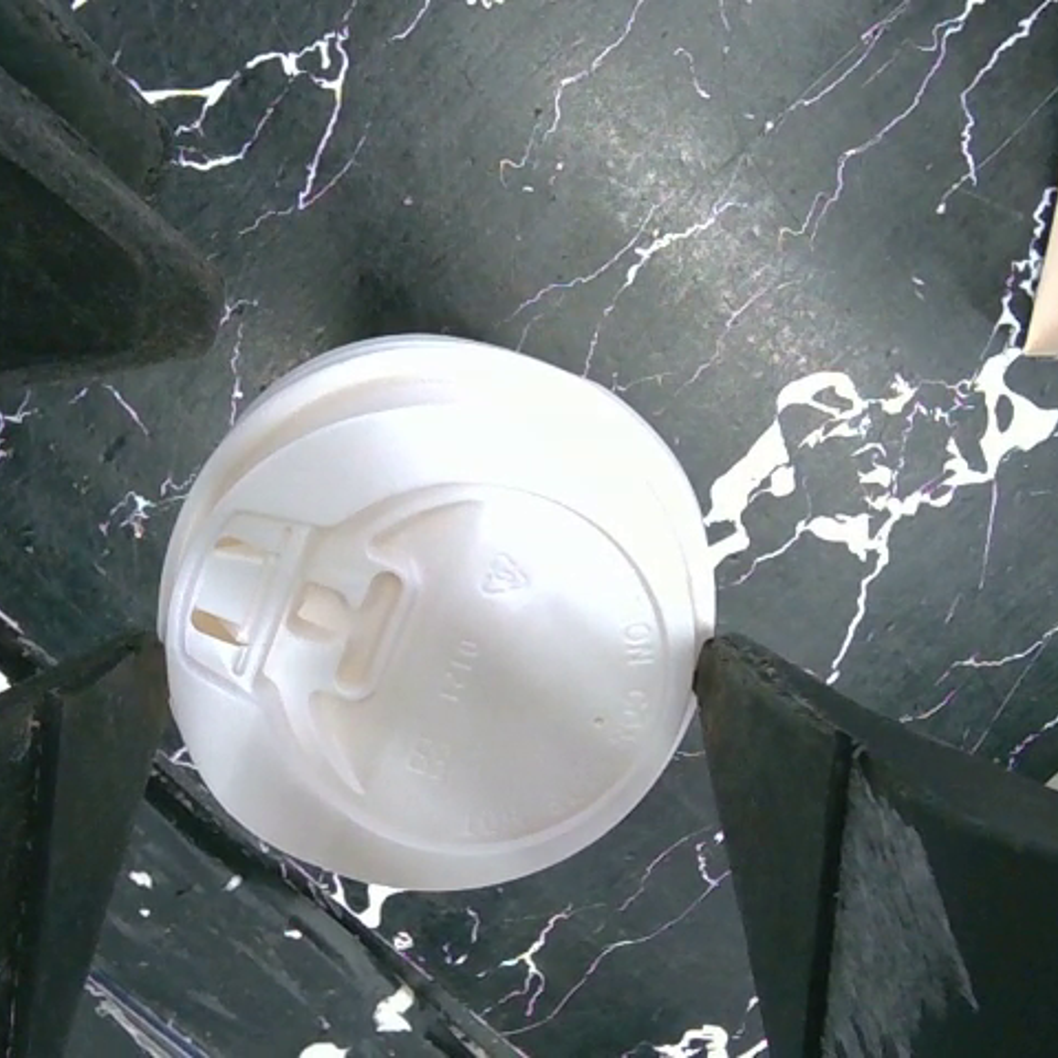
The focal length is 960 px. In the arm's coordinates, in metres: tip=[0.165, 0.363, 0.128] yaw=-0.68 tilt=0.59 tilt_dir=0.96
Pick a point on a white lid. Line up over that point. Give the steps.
White lid: at (437, 618)
Spot straight below the gripper: (425, 651)
Error right in the picture ≈ 0.003 m
Error up in the picture ≈ 0.009 m
Picture right, in the arm's axes = (cos(yaw), sin(yaw)) = (cos(-0.68), sin(-0.68)) = (0.778, -0.629)
Picture up, in the arm's axes = (-sin(yaw), cos(yaw)) = (0.629, 0.778)
Move = error right × picture right + error up × picture up = 0.003 × (0.778, -0.629) + 0.009 × (0.629, 0.778) = (0.008, 0.005) m
Goal = tip + move = (0.165, 0.363) + (0.008, 0.005) = (0.173, 0.368) m
Distance to move = √(0.008² + 0.005²) = 0.009 m
Lined up to begin with (within 0.02 m)? 0.009 < 0.02, so yes
